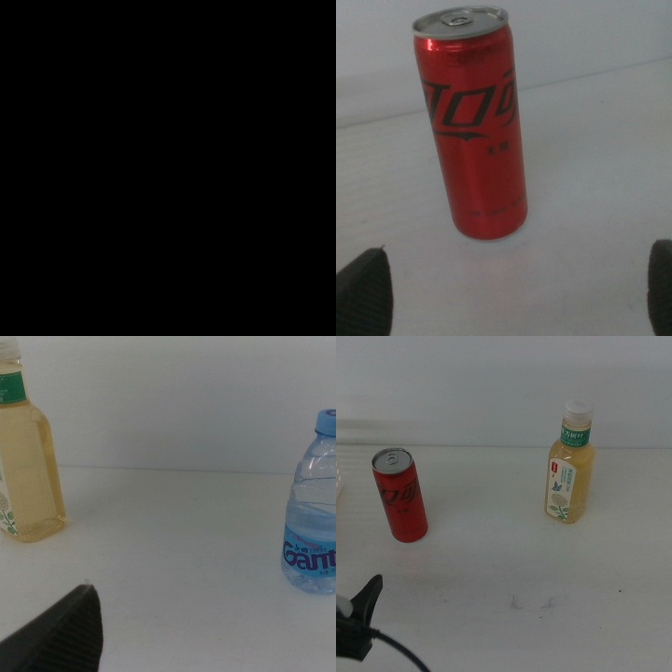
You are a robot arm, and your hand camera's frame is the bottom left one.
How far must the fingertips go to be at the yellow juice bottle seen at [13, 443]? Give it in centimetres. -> 35.2 cm.
